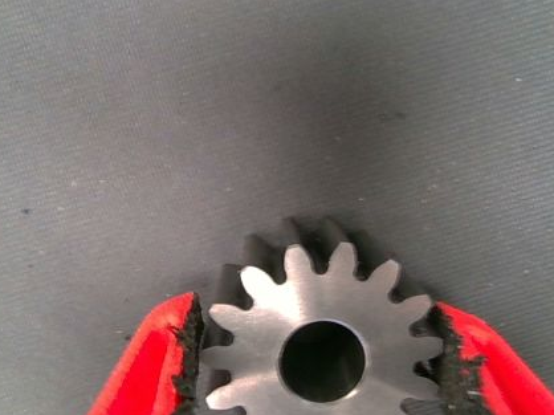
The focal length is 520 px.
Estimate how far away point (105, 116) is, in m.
0.105
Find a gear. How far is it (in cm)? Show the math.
Location: (320, 359)
Edge pixels: (209, 364), (440, 351)
Apparent size = sqrt((440 - 209)^2 + (364 - 351)^2) = 231 px
Physical size ≈ 3.9 cm
Distance from the camera = focal length * physical size / apparent size = 520 * 3.9 / 231 = 8.8 cm
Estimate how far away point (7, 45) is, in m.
0.103
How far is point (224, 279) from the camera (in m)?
0.098
